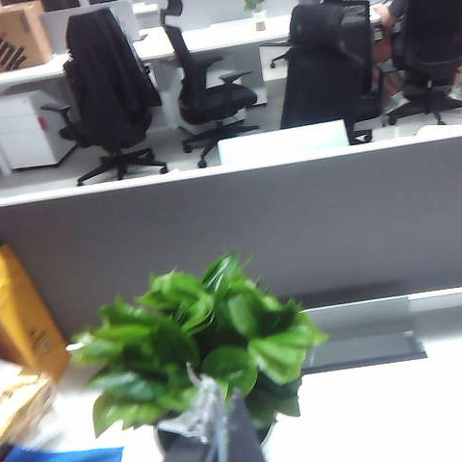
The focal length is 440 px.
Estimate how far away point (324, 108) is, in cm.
178.8
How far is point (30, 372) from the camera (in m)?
0.714
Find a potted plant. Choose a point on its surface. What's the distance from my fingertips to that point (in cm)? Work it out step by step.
Where the fingertips would meet: at (223, 407), depth ≈ 9.5 cm
Potted plant: at (218, 324), depth ≈ 45.3 cm
Ahead = object depth − fingertip depth = 45.3 − 9.5 = 35.8 cm
Right of the fingertips ≈ -4.1 cm
Down from the fingertips ≈ 5.8 cm
Straight-line distance = √(ahead² + right² + down²) = √(35.8² + (-4.1)² + 5.8²) = 36.5 cm
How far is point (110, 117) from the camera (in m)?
2.845
